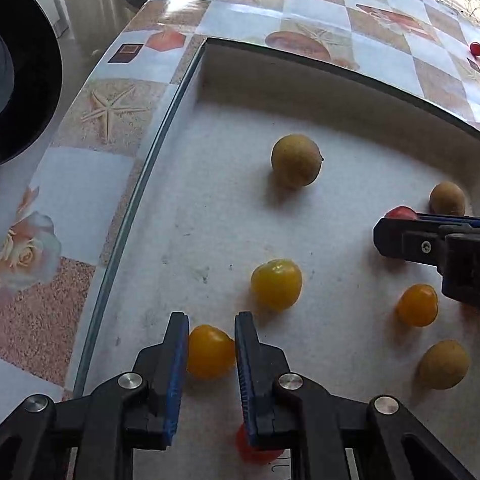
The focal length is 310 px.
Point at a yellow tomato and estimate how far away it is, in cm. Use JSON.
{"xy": [276, 282], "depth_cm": 12.4}
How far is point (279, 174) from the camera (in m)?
0.15
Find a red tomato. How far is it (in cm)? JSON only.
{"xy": [265, 460], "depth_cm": 10.3}
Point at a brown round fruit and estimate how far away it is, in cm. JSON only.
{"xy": [295, 154], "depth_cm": 14.0}
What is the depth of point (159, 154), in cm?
13.9
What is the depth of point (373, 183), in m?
0.16
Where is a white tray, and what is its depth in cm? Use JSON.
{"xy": [208, 213], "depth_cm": 15.4}
